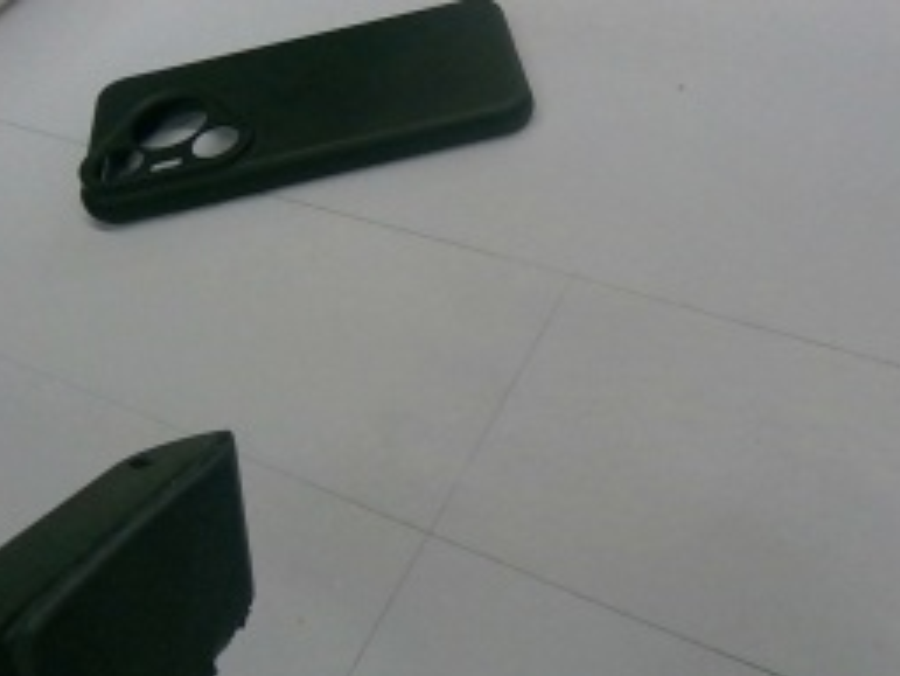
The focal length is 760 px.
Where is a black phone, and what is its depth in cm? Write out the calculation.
Pixel: (264, 117)
Edges: (84, 159), (517, 60)
Size in the image = sqrt((517 - 84)^2 + (159 - 60)^2) = 444 px
Actual size: about 16.2 cm
Depth = focal length * actual size / size in the image = 760 * 16.2 / 444 = 27.7 cm
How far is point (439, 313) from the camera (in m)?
0.23
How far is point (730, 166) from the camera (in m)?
0.26
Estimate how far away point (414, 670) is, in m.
0.18
